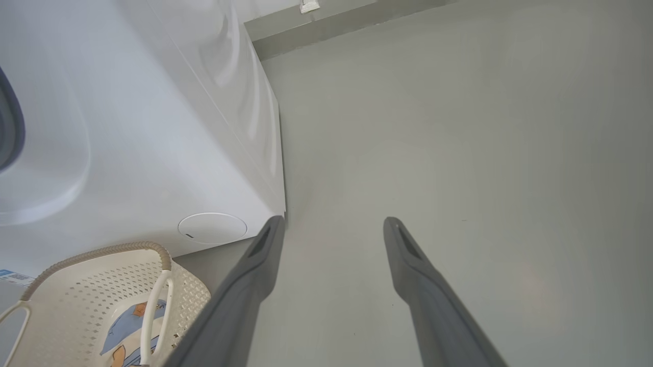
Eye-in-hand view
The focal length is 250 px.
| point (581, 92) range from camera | 525 millimeters |
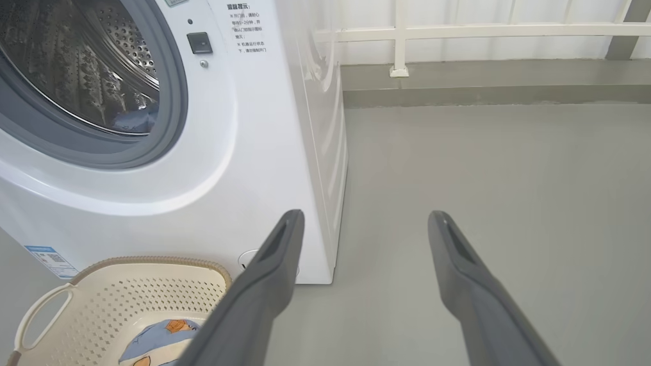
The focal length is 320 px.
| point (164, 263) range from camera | 567 millimeters |
